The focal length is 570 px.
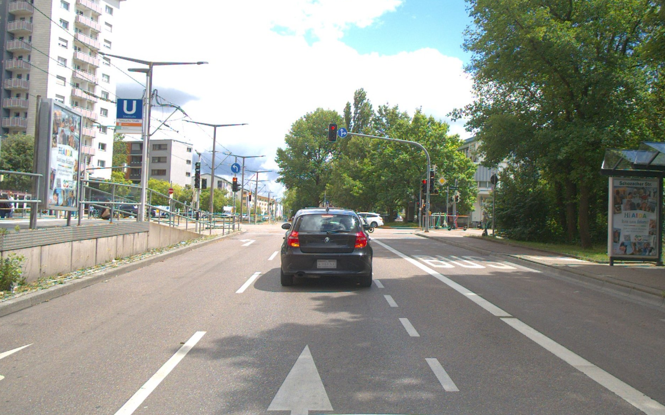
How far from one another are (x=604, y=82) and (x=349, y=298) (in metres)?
14.1

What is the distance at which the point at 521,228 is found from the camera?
25.7 meters

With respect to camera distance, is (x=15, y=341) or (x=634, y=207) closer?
(x=15, y=341)

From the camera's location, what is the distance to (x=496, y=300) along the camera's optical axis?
926 cm

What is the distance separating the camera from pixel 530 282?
11.6 m

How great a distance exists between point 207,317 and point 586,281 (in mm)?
8349

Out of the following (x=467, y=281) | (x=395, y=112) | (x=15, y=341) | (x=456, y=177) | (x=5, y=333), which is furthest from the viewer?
(x=395, y=112)

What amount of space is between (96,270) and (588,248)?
646 inches

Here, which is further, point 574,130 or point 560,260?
point 574,130

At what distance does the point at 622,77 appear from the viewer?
18.4 metres

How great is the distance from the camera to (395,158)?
240 feet

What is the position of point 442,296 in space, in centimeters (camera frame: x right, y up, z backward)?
(187, -143, -965)

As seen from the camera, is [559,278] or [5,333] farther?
[559,278]

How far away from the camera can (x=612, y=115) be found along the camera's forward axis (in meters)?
19.2

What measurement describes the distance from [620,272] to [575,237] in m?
12.8

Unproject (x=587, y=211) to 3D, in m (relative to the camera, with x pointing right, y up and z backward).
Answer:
(11.14, -0.14, -24.80)

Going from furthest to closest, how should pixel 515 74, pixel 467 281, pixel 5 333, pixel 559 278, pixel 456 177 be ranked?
pixel 456 177, pixel 515 74, pixel 559 278, pixel 467 281, pixel 5 333

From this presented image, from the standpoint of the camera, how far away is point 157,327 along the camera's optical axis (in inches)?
276

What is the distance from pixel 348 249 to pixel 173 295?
3.04 meters

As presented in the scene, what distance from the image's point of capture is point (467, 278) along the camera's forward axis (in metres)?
12.3

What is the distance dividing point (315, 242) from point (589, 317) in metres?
4.52

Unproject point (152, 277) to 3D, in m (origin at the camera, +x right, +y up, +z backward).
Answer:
(-3.67, -1.37, -11.70)

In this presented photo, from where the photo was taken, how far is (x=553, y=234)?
25.7m
